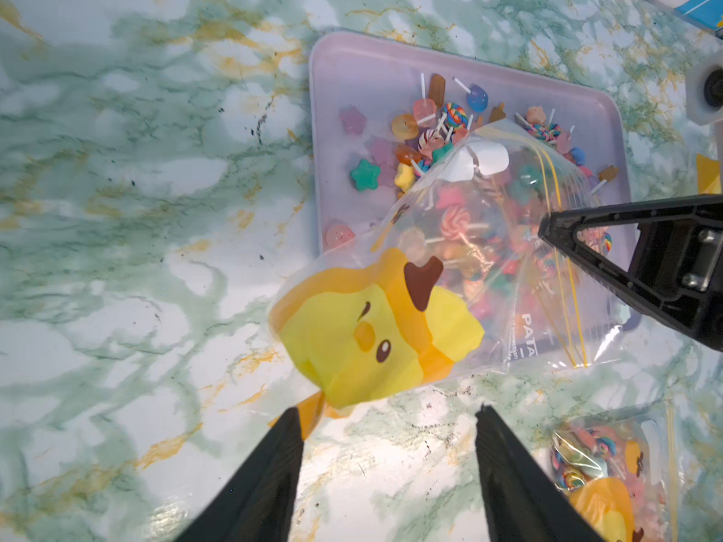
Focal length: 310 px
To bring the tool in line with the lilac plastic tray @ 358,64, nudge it left.
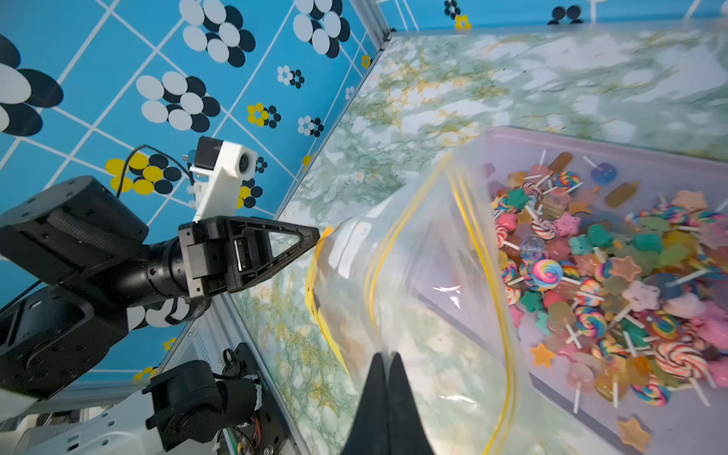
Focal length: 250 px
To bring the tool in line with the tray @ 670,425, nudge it right.
